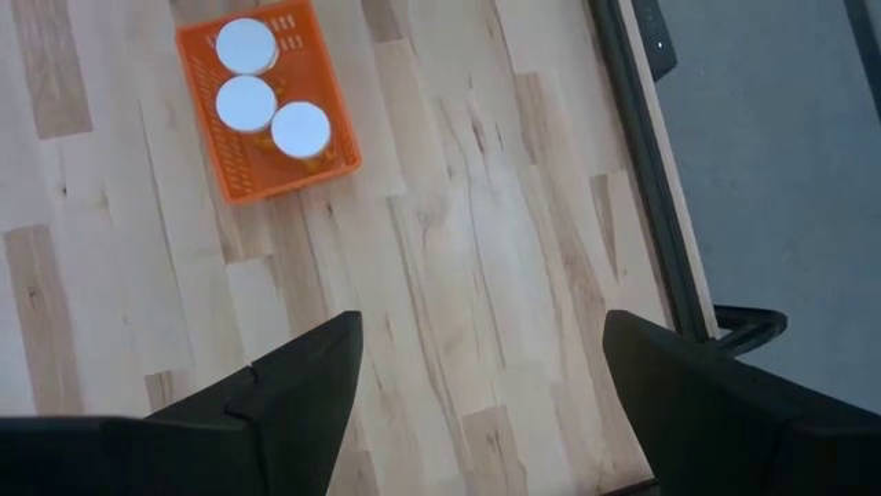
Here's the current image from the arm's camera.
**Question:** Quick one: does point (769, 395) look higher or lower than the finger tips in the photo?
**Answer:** In the photo, point (769, 395) appears lower than the finger tips.

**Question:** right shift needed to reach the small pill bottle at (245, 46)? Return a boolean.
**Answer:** False

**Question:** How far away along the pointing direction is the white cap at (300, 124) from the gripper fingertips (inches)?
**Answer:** 10.4 in or so.

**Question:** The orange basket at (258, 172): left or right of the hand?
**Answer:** It's left for the orange basket at (258, 172).

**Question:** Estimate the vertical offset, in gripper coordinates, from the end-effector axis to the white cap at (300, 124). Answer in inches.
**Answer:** Shift 1.0 in up.

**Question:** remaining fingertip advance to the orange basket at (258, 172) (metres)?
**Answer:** 0.307 m ahead.

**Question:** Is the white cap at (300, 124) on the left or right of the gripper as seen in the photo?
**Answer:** For the white cap at (300, 124), it's left.

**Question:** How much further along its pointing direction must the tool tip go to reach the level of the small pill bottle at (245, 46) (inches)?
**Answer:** About 11.3 in.

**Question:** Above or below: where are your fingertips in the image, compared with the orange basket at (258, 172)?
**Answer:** The fingertips appear below the orange basket at (258, 172) in the image.

